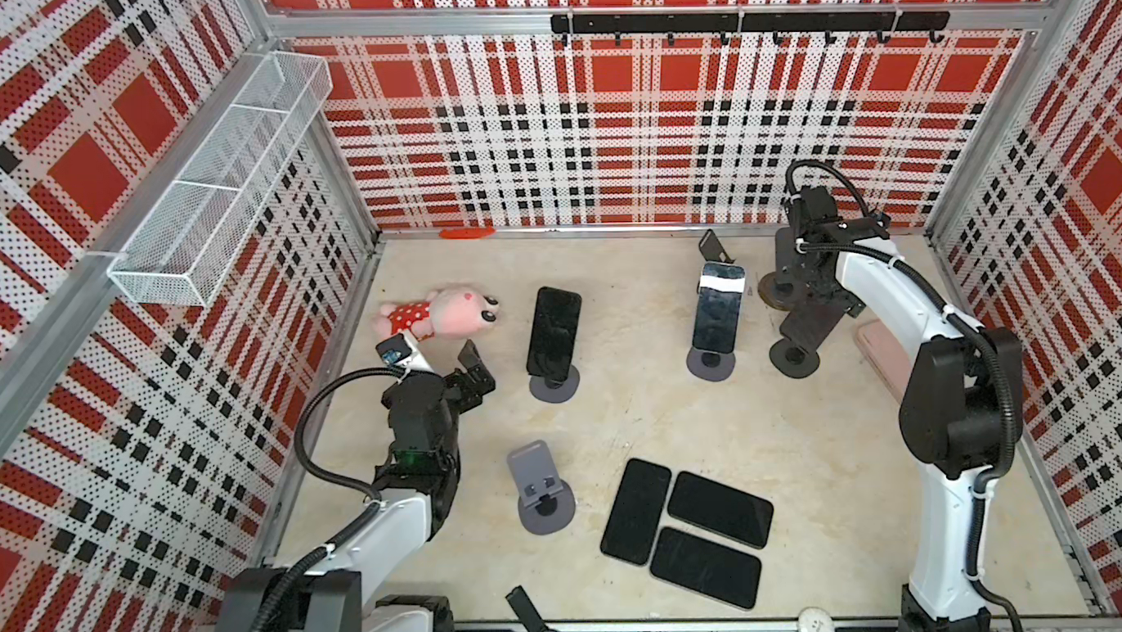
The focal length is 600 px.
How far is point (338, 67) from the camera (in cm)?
98.4
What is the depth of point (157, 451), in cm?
71.5
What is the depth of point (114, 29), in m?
0.662
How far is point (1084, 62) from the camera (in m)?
0.871
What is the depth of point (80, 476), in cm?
61.9
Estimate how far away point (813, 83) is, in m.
1.025
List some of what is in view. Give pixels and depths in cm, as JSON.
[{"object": "black phone", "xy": [640, 493], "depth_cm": 88.3}, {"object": "black smartphone on stand", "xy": [727, 573], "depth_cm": 81.9}, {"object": "white wire mesh basket", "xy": [181, 252], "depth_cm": 69.3}, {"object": "grey stand", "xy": [545, 507], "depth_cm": 87.3}, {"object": "black hook rail", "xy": [775, 23], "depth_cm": 89.3}, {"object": "white round knob", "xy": [816, 626], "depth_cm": 76.6}]
